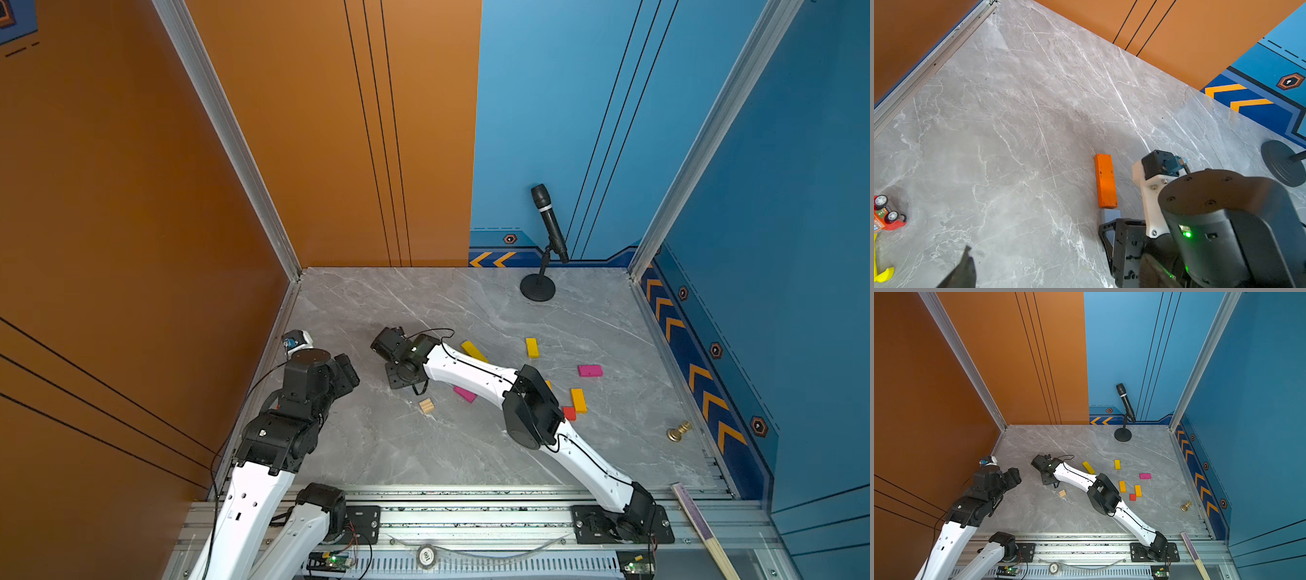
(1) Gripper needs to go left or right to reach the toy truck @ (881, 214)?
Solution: Left.
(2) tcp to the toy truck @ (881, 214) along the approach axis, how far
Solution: About 126 millimeters.
